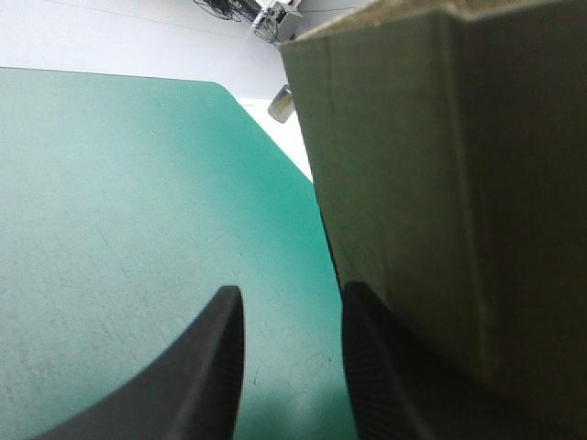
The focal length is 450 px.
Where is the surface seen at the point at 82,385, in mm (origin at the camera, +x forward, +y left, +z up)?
(386, 175, -159)

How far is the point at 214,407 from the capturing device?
3.14 inches

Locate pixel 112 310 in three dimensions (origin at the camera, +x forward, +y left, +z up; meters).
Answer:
(0.452, 0.175, -0.112)

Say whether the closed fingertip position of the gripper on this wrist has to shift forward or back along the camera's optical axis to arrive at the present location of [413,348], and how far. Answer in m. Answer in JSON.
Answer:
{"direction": "back", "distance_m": 0.036}

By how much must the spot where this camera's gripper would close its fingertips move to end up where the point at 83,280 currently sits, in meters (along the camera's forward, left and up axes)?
(0.336, 0.208, -0.052)

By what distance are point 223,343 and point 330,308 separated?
0.59 metres

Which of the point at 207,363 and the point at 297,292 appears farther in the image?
the point at 297,292

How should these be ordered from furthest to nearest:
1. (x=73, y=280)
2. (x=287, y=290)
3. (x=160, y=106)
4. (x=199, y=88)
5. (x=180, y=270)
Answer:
(x=199, y=88)
(x=160, y=106)
(x=287, y=290)
(x=180, y=270)
(x=73, y=280)

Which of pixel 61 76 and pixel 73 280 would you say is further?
pixel 61 76

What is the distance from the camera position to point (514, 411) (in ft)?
0.21

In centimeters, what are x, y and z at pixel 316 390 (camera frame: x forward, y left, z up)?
(53.5, -3.2, -22.6)

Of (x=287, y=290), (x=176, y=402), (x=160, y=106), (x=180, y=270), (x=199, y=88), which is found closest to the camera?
(x=176, y=402)

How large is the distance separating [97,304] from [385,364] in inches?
16.87

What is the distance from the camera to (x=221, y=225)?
0.65 meters

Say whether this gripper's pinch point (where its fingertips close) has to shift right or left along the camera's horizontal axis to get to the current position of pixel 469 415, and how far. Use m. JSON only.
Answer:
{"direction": "right", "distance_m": 0.023}

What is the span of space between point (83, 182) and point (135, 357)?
23.0 cm

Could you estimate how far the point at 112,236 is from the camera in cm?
51.8

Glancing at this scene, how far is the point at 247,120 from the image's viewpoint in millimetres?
955

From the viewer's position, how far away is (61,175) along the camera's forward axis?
539 mm

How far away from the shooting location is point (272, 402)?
1.595ft

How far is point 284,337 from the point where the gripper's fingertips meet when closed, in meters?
0.47

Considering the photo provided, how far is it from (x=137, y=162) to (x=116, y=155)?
0.03 metres

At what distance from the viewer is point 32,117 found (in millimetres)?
579

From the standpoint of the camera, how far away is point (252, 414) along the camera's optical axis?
46.2 cm

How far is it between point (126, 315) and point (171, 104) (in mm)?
457

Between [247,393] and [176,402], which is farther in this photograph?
[247,393]

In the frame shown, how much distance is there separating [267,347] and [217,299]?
46.0 centimetres
